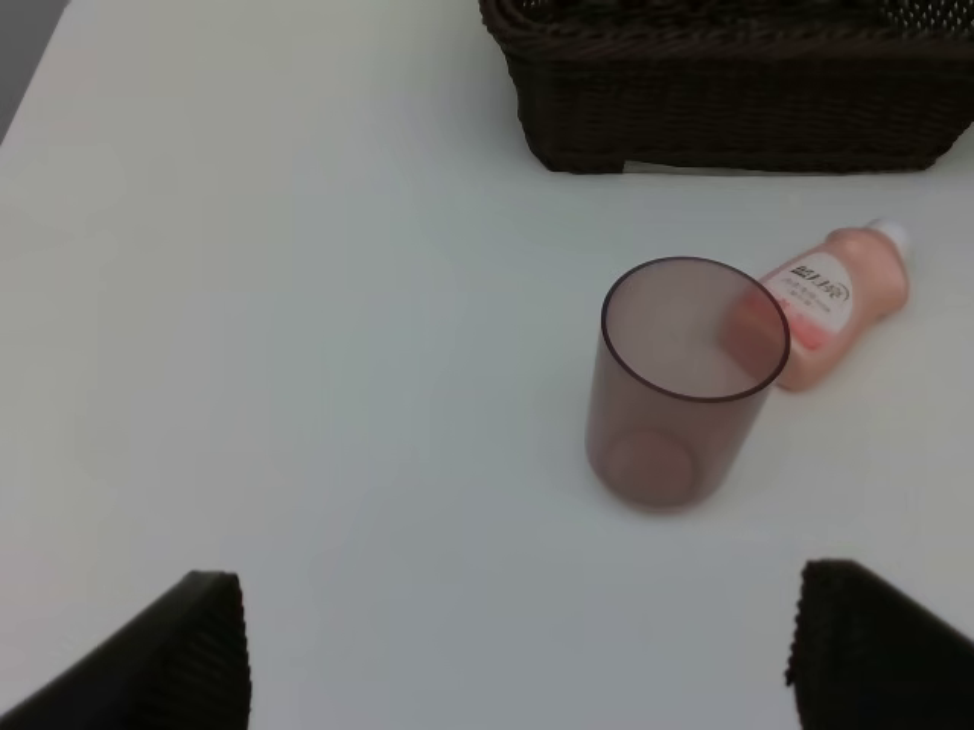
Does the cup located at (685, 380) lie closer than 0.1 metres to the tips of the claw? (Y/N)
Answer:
N
